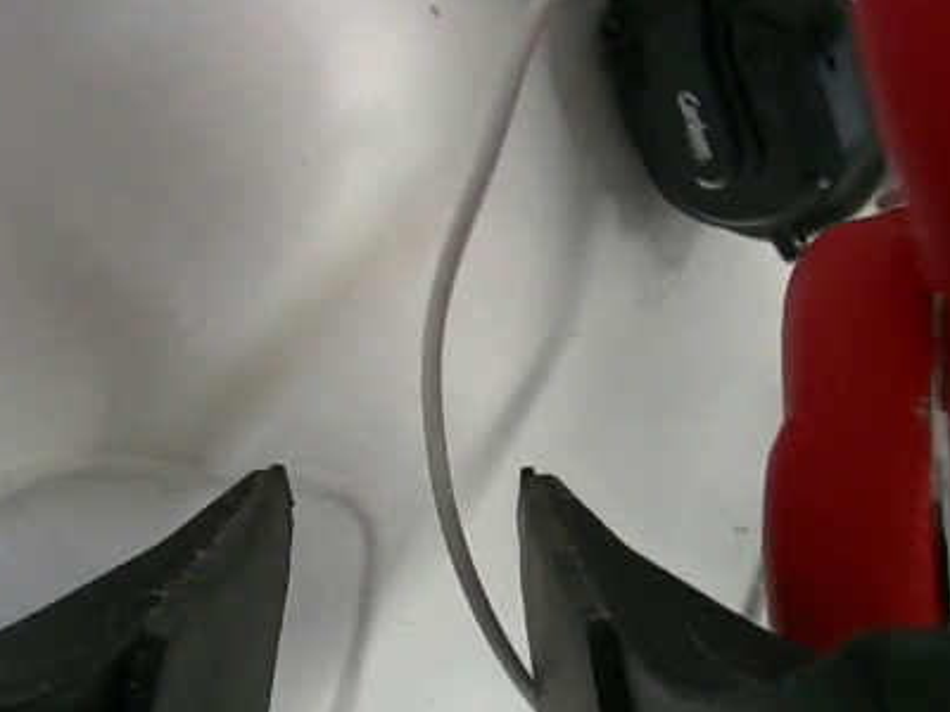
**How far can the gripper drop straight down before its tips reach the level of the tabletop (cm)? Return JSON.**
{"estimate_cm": 5.4}

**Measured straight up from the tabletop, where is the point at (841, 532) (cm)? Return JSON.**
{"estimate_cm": 12.2}

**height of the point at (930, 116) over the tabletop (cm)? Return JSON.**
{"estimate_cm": 13.1}

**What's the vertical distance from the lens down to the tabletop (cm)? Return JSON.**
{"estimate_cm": 14.7}

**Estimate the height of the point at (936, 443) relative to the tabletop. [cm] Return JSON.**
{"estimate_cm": 13.1}

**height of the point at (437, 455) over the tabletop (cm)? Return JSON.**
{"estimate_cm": 0.0}

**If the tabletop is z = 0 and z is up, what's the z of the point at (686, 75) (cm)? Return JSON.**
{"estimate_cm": 4.0}

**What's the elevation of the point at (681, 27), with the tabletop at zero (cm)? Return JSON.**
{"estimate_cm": 4.0}

